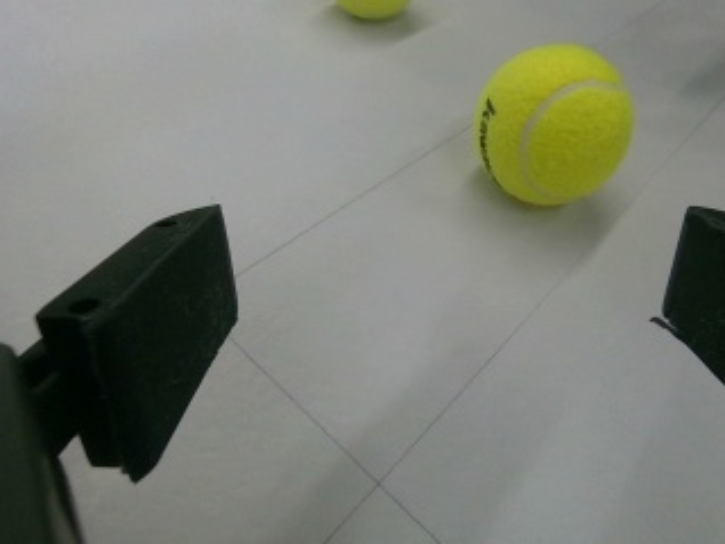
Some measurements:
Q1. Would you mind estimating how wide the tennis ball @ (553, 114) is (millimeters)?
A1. About 63 mm across.

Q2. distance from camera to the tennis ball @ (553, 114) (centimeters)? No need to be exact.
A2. I'd say 18 cm.

